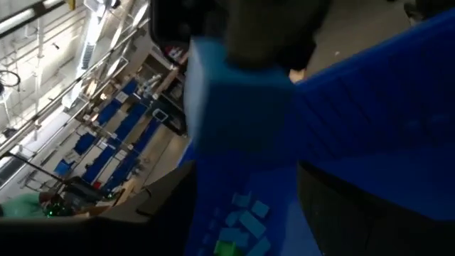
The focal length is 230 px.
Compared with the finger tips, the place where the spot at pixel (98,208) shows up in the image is lower.
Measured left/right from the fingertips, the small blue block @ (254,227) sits 0.04m right.
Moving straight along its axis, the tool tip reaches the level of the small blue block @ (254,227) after 0.30m.
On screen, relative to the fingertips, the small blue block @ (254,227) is lower.
